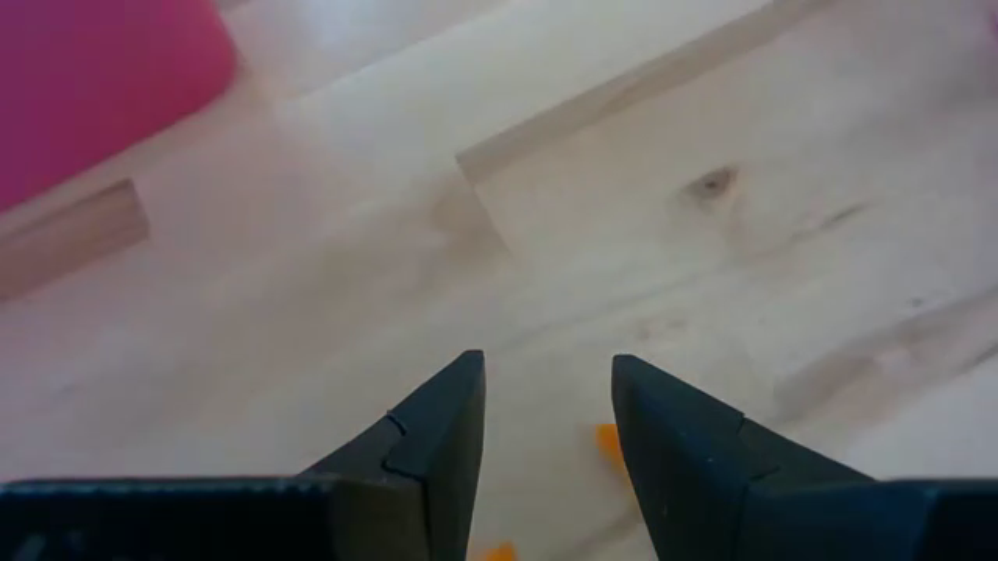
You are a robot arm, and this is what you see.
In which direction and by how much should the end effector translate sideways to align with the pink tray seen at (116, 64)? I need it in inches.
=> Maybe 4.6 in left.
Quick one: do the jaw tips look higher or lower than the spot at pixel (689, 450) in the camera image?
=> In the camera image, the jaw tips appear higher than the spot at pixel (689, 450).
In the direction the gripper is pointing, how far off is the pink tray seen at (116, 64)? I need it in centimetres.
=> About 5.4 cm along the axis.
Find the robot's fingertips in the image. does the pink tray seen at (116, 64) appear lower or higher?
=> In the image, the pink tray seen at (116, 64) appears higher than the robot's fingertips.
